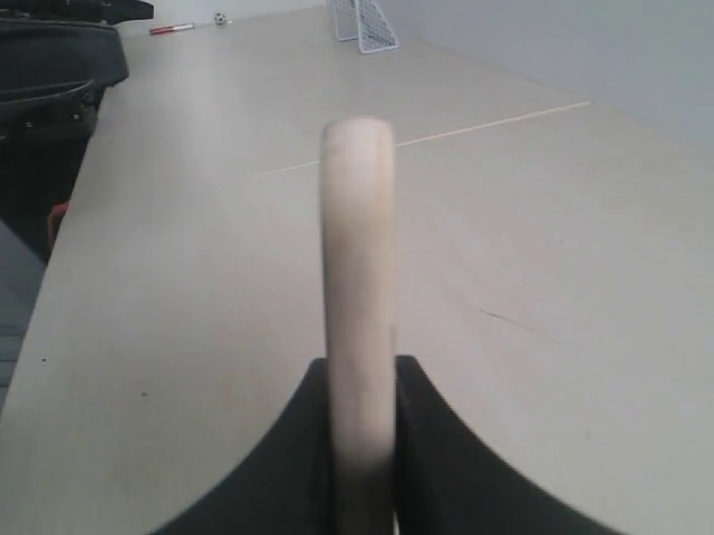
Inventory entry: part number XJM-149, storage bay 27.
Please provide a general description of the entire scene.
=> A pale, rod-like object stands upright in the foreground, with dark gripper-like parts on either side of its lower portion. Behind it is a broad, light-coloured surface with a thin pale line and a few small dark marks. Dark items lie along the left side, and a small black-and-white ball and a white netted frame are visible near the top.
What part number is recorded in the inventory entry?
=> The part number is XJM-149.
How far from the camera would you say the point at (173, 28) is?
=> 1717mm
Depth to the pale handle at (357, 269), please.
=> 80mm
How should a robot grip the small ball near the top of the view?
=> Gently, from opposite sides.
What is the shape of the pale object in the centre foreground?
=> It is long and narrow with a rounded upper end.
